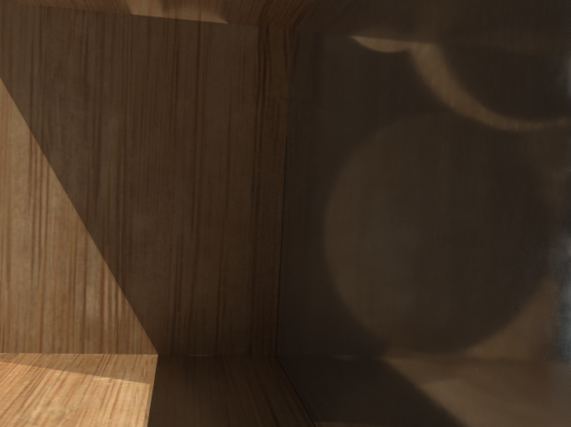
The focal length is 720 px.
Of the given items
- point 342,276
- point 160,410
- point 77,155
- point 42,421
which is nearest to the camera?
point 342,276

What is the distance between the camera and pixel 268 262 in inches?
24.8

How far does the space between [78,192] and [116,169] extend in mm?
36

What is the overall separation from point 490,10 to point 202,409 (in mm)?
339

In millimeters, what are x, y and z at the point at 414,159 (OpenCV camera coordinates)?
(49, -21, 275)

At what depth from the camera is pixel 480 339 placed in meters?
0.21

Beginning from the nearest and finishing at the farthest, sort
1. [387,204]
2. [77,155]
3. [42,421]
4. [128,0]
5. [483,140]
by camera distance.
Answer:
1. [483,140]
2. [387,204]
3. [42,421]
4. [128,0]
5. [77,155]

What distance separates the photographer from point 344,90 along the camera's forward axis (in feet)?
1.32

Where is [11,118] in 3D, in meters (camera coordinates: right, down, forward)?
(-0.22, -0.08, 0.60)

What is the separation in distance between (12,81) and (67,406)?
0.91ft

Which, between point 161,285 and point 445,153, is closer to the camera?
point 445,153

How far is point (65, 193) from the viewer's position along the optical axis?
1.98ft

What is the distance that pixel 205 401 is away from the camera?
0.49 m

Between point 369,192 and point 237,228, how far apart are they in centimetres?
30

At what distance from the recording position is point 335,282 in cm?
40

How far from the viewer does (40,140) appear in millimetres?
600

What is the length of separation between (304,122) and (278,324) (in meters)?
0.19

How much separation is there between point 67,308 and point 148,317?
0.07 meters

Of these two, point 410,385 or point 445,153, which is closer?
point 445,153

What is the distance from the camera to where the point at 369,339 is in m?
0.33

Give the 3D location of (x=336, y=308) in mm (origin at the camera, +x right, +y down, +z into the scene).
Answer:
(28, 52, 399)

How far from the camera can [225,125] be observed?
620mm
